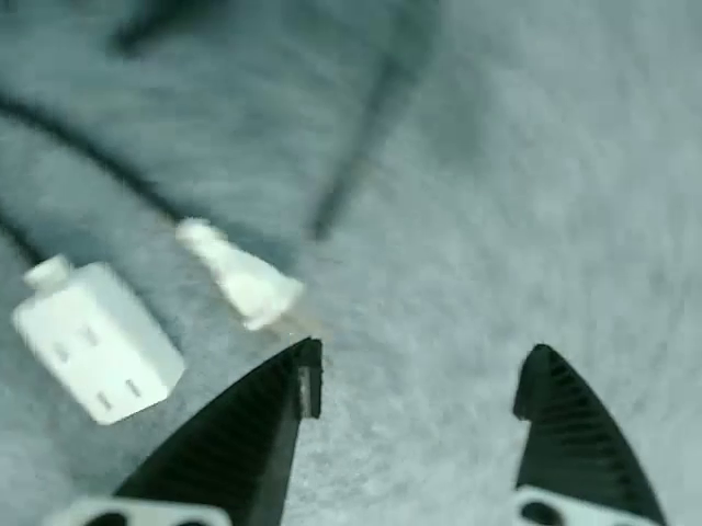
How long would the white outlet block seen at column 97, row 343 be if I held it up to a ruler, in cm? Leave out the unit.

5.9

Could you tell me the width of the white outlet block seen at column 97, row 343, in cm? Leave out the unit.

3.7

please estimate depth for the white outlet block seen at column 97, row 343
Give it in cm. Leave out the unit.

16.2

